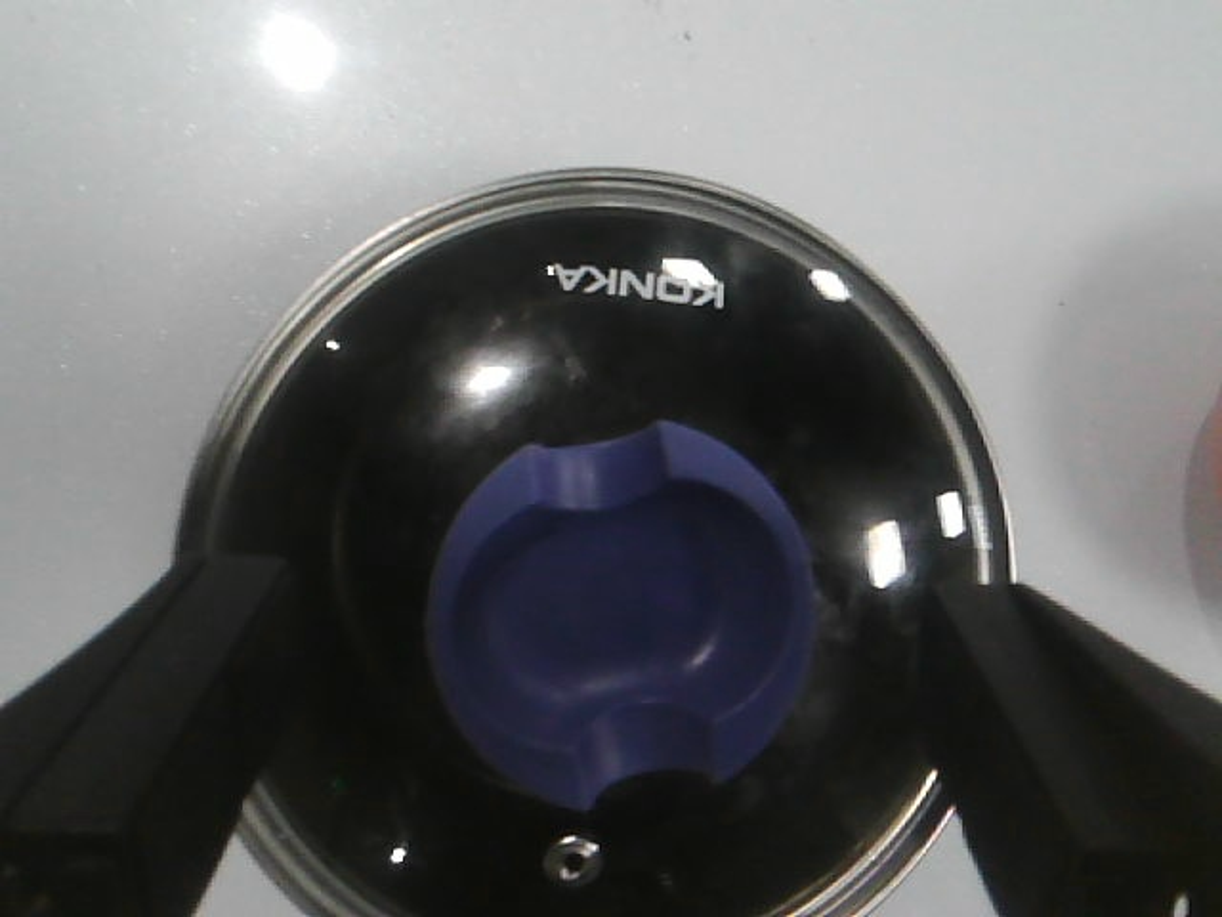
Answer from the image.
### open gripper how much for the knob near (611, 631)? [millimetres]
approximately 60 millimetres

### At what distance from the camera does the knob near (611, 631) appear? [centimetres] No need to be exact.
approximately 15 centimetres

